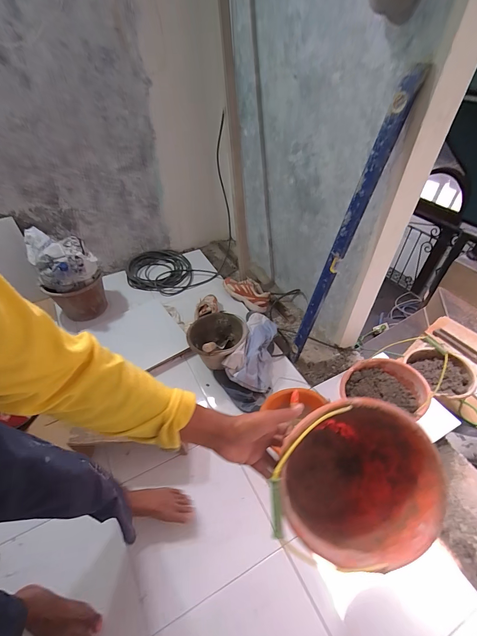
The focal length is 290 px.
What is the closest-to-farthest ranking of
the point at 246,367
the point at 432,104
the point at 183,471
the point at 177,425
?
1. the point at 177,425
2. the point at 432,104
3. the point at 183,471
4. the point at 246,367

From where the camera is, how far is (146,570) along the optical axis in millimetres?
752

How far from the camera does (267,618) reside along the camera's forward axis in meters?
0.65

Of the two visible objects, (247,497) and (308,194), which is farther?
(308,194)

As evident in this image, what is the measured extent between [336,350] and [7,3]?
1895 millimetres

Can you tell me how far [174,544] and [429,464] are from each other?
0.75m

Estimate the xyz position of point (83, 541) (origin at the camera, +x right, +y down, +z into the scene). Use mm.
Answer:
(-472, 685, 809)

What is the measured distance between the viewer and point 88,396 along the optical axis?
1.109ft

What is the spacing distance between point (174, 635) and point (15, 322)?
888 millimetres

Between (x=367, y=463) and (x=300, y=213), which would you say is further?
(x=300, y=213)

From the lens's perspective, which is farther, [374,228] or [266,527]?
[374,228]

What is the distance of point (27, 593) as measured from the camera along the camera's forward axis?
26.36 inches

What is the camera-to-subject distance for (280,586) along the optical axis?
0.69 m

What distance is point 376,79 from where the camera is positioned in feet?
2.79

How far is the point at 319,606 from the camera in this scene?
638 millimetres

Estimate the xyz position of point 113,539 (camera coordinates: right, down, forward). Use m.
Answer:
(-0.385, 0.685, 0.814)

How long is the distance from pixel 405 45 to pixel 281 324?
1.02m

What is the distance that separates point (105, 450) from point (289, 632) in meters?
0.76

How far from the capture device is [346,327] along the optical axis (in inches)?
49.32

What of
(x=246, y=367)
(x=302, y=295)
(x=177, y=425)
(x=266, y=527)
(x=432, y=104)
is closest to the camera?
(x=177, y=425)

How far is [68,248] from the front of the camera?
4.278 ft

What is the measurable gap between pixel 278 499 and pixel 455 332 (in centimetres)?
166.0

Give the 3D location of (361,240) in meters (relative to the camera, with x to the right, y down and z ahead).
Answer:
(0.428, -0.256, 1.028)
